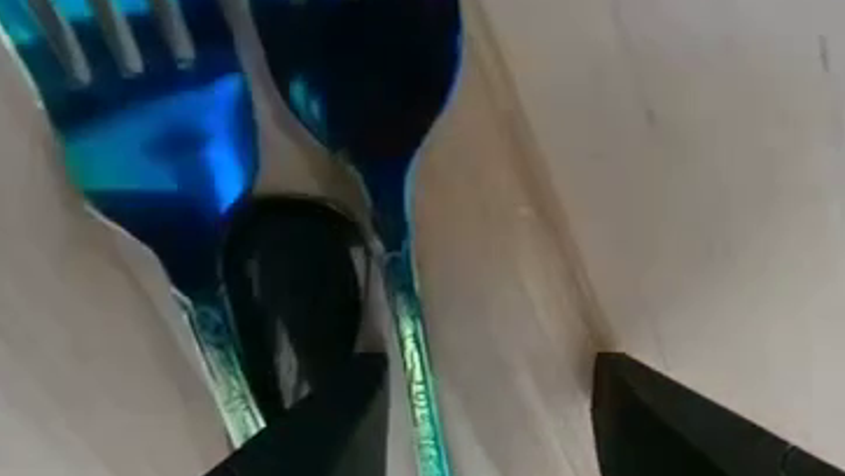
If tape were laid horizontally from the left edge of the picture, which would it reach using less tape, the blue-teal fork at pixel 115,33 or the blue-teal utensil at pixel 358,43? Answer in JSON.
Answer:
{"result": "the blue-teal fork"}
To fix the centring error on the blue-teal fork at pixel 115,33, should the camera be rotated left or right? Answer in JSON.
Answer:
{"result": "left"}
